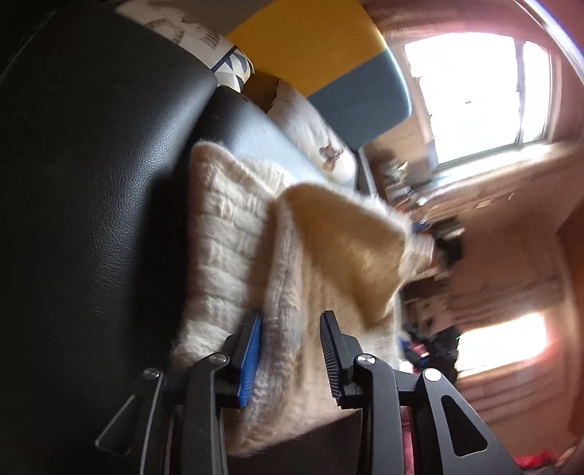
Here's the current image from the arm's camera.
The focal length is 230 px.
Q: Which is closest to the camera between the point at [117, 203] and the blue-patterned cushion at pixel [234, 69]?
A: the point at [117, 203]
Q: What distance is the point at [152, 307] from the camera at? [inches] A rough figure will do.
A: 4 in
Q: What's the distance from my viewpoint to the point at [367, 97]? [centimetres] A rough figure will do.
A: 70 cm
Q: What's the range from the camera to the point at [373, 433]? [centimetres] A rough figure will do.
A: 4 cm
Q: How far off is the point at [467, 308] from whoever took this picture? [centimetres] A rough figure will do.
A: 218 cm
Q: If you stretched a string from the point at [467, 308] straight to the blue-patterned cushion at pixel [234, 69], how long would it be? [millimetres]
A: 3189 mm
